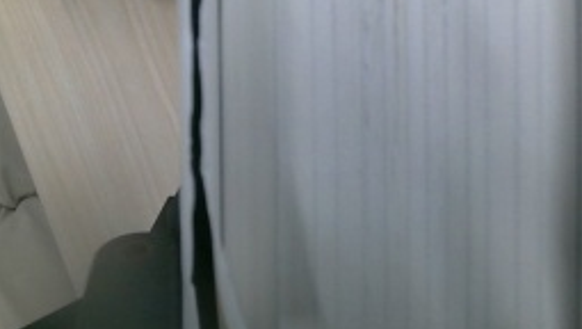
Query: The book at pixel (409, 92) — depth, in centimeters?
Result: 6.7
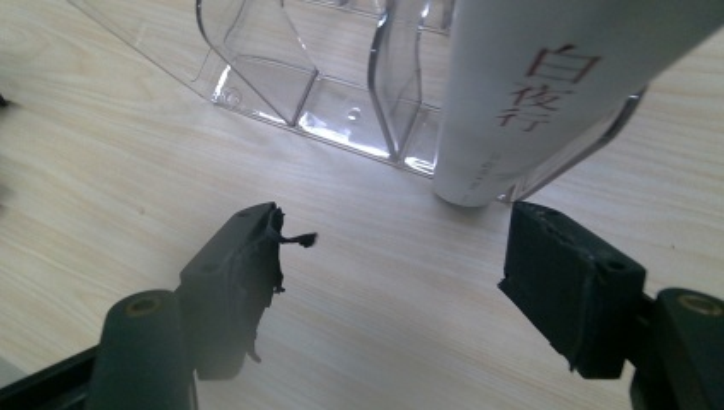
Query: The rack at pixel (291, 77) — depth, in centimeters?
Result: 27.8
